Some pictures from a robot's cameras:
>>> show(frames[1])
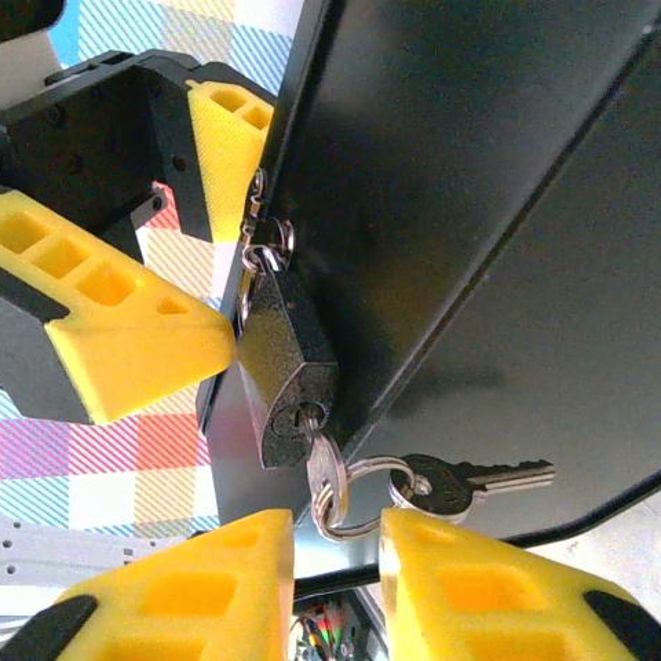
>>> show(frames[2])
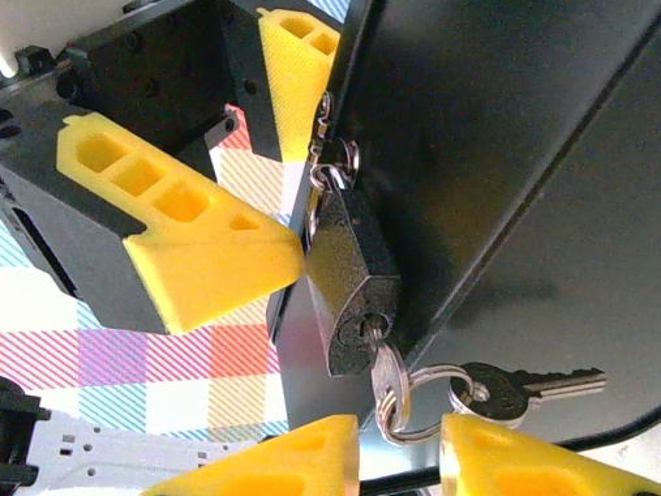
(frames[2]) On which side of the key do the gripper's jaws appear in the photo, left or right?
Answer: left
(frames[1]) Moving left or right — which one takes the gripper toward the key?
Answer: right
